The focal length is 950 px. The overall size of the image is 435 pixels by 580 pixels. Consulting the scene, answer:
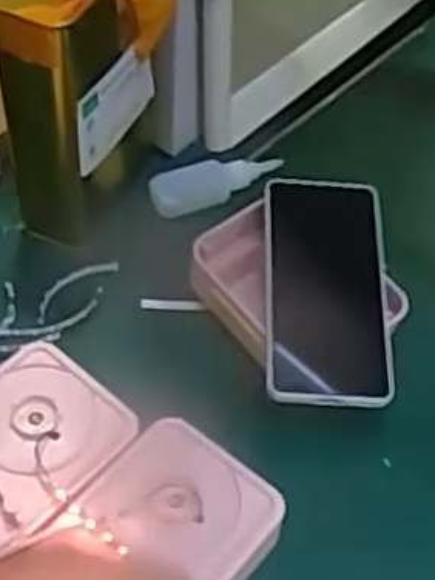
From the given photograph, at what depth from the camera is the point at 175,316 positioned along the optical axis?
0.67 m

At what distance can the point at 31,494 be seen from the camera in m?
0.53

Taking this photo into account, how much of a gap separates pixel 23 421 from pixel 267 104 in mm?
492

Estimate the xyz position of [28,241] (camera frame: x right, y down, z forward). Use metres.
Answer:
(-0.138, -0.035, 0.694)

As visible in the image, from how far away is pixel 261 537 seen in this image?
1.774 ft

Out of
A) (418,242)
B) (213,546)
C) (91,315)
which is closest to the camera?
(213,546)

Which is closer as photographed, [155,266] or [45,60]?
[45,60]

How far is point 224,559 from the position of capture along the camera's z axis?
535 mm

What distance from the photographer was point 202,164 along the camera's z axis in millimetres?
729

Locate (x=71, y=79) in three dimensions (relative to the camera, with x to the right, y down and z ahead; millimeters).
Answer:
(-89, -128, 579)

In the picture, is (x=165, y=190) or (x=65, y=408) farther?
(x=165, y=190)

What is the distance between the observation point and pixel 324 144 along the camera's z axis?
2.865 feet

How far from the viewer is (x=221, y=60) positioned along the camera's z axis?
69.5 centimetres

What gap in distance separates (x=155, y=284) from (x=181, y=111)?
0.14 metres

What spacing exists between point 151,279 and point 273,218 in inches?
3.81

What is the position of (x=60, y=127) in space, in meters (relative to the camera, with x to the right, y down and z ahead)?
(-0.099, -0.103, 0.605)

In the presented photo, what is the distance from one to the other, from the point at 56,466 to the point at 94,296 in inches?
6.11

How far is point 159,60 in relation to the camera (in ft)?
2.29

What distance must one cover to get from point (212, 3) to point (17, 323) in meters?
0.25

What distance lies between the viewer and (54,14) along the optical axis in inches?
21.54

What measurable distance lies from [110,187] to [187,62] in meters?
0.11

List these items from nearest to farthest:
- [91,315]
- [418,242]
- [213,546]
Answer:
1. [213,546]
2. [91,315]
3. [418,242]
